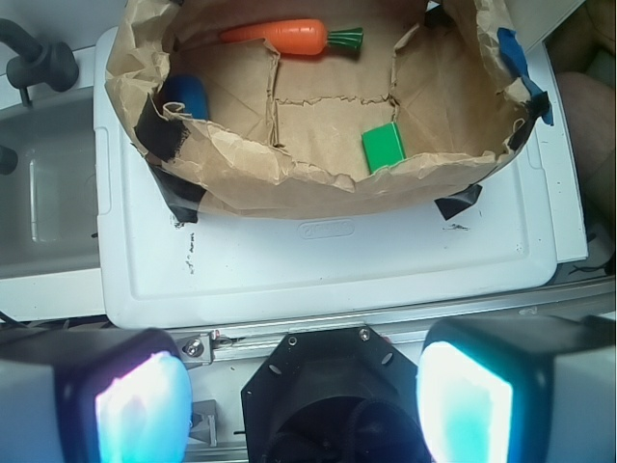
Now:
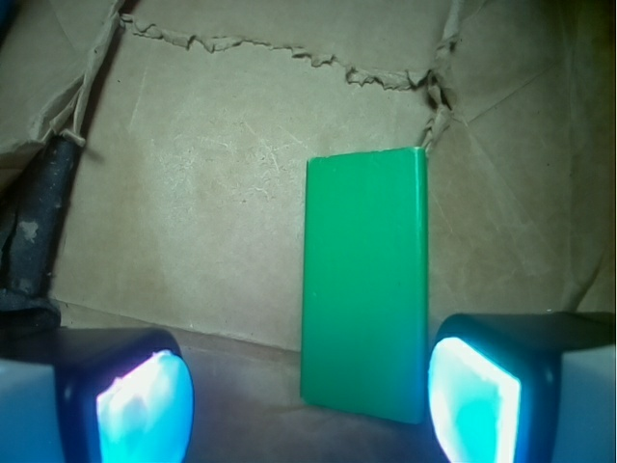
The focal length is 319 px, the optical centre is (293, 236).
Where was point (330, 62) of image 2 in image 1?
[354, 98]
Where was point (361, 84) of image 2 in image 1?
[366, 104]
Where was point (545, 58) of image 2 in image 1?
[430, 75]
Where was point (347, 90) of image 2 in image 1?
[363, 107]
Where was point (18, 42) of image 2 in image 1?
[228, 114]
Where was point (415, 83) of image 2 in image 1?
[385, 99]
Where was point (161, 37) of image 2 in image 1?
[291, 103]
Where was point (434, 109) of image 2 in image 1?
[394, 106]
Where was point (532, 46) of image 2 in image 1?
[424, 72]
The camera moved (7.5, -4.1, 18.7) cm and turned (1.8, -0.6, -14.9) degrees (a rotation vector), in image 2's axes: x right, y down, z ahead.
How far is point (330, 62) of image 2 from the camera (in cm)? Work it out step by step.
Match in image 1: (354, 98)
Lens distortion: small
Without the rotation = (354, 98) rotated by (-1.8, 0.6, 14.9) degrees = (389, 130)
Disparity in y = 130 - 62 = 68 px
Pixels from centre = 130 - 236 = -106 px
Depth = (focal length * move down - pixels from centre * move ahead) / disparity = (319 * (-4.1) - (-106) * 18.7) / 68 = (-1307.9 - (-1982.2)) / 68 = 674.3 / 68 = 9.9 cm
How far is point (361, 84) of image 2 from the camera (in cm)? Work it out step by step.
Match in image 1: (366, 104)
Lens distortion: small
Without the rotation = (366, 104) rotated by (-1.8, 0.6, 14.9) degrees = (399, 138)
Disparity in y = 138 - 84 = 54 px
Pixels from centre = 138 - 236 = -98 px
Depth = (focal length * move down - pixels from centre * move ahead) / disparity = (319 * (-4.1) - (-98) * 18.7) / 54 = (-1307.9 - (-1832.6)) / 54 = 524.7 / 54 = 9.7 cm
